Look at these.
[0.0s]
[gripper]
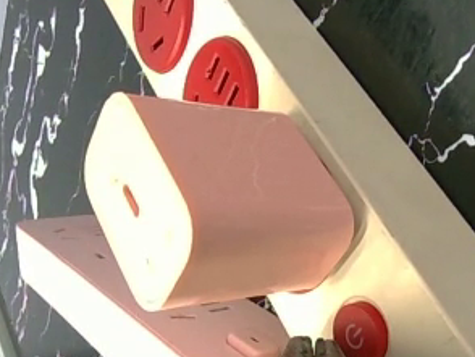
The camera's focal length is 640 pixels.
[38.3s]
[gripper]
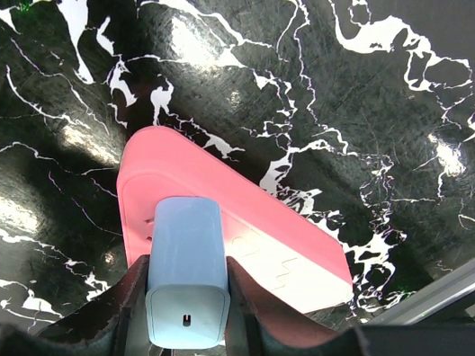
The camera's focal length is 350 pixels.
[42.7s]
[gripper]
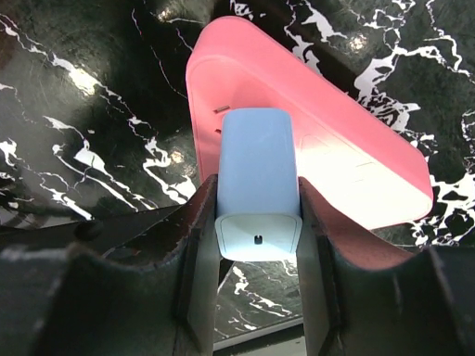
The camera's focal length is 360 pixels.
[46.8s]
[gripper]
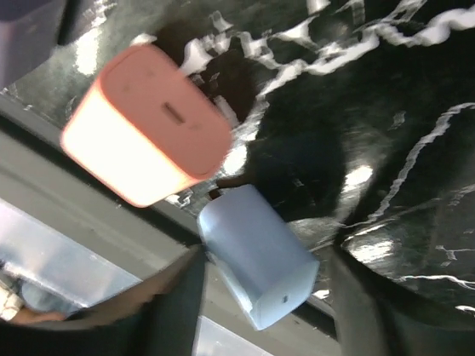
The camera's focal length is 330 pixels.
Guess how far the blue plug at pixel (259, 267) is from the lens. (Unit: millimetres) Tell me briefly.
Roughly 126 mm.

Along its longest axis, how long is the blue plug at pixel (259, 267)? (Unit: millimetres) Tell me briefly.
59 mm or so.

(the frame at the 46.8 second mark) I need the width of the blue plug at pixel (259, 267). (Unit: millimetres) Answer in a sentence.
That'd be about 35 mm.

